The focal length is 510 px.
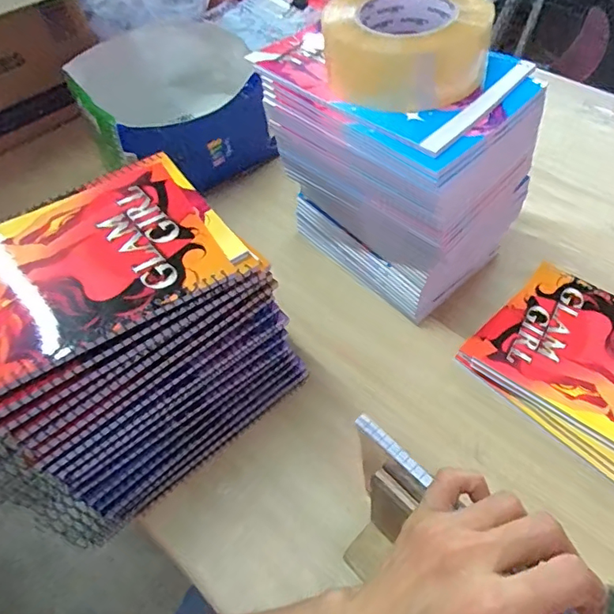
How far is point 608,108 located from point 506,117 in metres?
0.481

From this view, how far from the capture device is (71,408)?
0.349 m

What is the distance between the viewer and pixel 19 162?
0.853 meters

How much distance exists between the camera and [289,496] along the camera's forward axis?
1.480 ft

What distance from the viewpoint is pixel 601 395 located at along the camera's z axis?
438mm

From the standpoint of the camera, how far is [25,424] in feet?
1.095

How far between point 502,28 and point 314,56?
7.451 feet

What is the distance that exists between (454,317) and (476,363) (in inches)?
2.82

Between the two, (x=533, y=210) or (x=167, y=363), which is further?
(x=533, y=210)

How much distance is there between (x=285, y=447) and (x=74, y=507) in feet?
0.552

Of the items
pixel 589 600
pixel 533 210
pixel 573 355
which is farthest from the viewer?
pixel 533 210

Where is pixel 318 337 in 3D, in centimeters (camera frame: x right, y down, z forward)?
(1.3, 2.9, 52.2)

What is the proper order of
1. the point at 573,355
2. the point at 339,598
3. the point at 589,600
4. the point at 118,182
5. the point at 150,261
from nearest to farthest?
the point at 589,600, the point at 339,598, the point at 150,261, the point at 118,182, the point at 573,355

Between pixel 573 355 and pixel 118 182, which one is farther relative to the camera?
pixel 573 355

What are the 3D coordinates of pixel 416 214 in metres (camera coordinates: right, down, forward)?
(0.091, -0.078, 0.416)

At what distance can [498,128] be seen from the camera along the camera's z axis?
374mm

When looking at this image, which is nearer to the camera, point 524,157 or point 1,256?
point 1,256

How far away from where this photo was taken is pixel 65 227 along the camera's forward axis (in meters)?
0.391

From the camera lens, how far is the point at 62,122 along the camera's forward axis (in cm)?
84.9

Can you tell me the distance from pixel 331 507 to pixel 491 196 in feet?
0.982

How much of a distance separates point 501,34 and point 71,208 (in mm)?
2486

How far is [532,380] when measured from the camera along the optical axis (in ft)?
1.506

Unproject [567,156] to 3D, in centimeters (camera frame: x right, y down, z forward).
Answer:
(36.1, -20.9, 66.4)
